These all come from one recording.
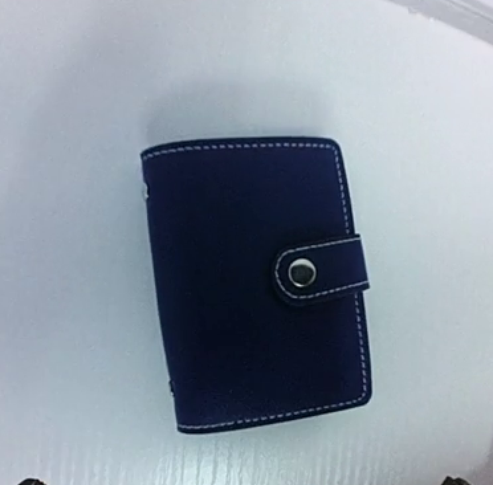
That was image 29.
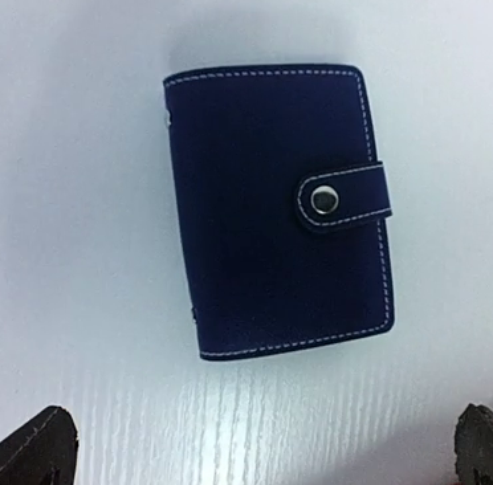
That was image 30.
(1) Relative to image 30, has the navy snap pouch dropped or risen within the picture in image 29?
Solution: Dropped
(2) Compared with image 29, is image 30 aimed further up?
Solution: No
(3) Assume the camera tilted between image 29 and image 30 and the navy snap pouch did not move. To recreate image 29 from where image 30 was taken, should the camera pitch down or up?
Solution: Up
